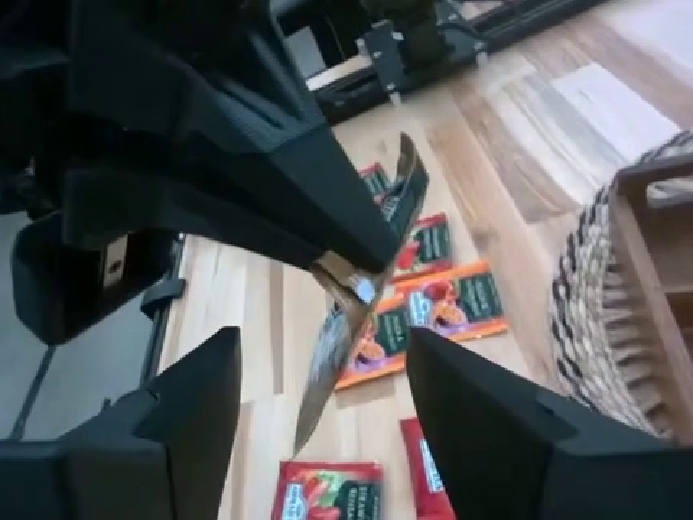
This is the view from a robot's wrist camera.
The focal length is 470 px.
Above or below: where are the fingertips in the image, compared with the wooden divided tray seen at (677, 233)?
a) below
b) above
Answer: a
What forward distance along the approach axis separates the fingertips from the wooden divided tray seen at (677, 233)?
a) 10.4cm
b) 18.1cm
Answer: b
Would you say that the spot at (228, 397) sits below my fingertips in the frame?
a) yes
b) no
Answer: a
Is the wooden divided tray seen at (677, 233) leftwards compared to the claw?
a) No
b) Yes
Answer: a
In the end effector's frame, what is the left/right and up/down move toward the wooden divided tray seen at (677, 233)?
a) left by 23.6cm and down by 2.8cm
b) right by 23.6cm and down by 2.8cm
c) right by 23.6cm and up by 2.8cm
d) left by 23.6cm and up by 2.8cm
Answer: b
